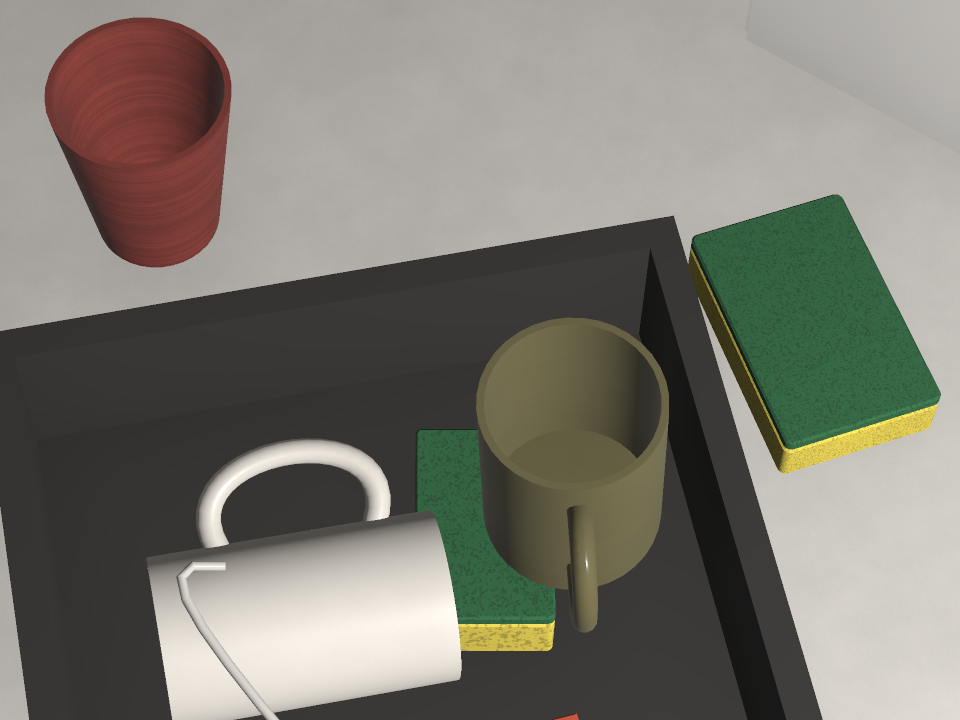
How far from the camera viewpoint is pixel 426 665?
102.6 cm

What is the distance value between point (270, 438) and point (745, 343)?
0.213 m

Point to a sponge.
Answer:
(812,333)

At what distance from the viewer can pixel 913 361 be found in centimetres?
115.7

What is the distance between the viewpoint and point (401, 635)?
3.335 feet

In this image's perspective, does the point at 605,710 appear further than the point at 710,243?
No

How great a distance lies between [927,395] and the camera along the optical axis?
114.8 cm

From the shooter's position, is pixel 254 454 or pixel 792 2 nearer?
pixel 254 454

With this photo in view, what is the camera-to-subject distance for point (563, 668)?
1110mm

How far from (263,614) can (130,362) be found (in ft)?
0.532

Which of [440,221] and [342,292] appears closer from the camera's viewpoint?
[342,292]

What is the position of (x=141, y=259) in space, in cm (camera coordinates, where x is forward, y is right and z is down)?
(120.3, -15.4, -4.6)

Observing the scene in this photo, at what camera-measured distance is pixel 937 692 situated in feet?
3.643

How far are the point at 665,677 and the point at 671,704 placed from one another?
12mm

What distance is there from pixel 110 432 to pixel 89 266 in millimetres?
89

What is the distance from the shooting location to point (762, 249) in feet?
3.887

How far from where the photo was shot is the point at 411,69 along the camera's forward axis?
49.92 inches

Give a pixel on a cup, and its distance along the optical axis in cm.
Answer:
(144, 118), 120.6 cm

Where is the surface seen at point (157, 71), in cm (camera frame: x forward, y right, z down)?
(118.2, -14.4, -12.9)
